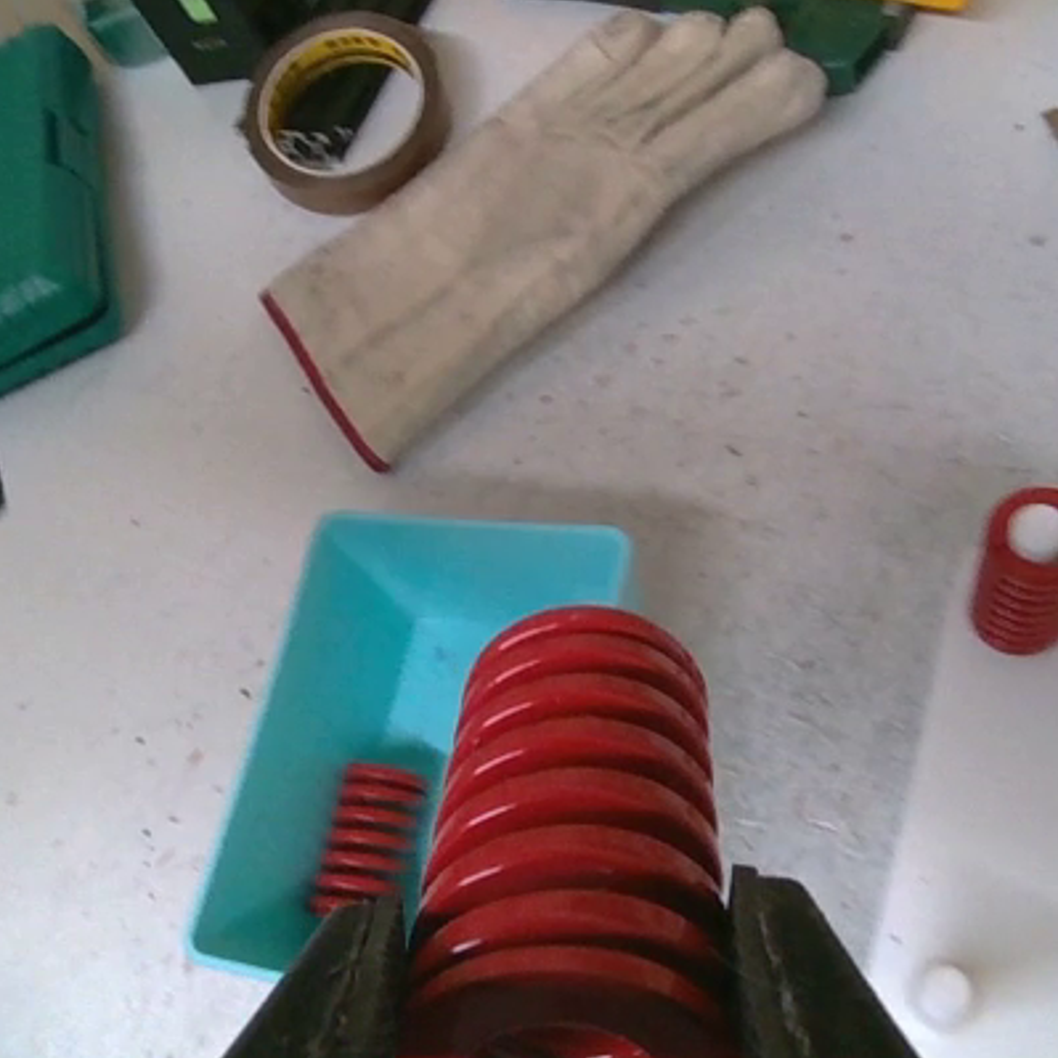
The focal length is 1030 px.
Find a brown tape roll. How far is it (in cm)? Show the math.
Pixel: (351, 38)
Edges: (263, 165), (431, 54)
Size in pixels = √((431 − 263)² + (165 − 54)²) = 201 px
Real size ≈ 9.5 cm
Distance from the camera = focal length × real size / size in pixels = 1030 × 9.5 / 201 = 48.7 cm
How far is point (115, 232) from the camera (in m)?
0.55
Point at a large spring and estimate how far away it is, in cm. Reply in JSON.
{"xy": [505, 1014], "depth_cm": 8.0}
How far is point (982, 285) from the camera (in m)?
0.38
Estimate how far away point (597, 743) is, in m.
0.10
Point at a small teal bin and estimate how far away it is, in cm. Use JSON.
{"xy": [404, 600], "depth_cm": 37.9}
